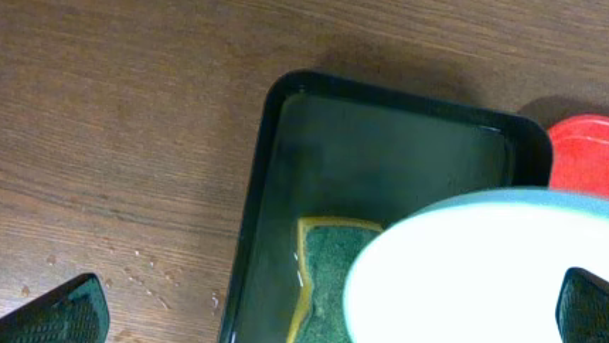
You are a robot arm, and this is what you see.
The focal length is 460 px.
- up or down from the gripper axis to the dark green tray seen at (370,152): down
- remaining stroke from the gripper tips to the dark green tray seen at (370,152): 8.6 inches
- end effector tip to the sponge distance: 8.1 inches
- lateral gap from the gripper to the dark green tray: right: 1.0 inches
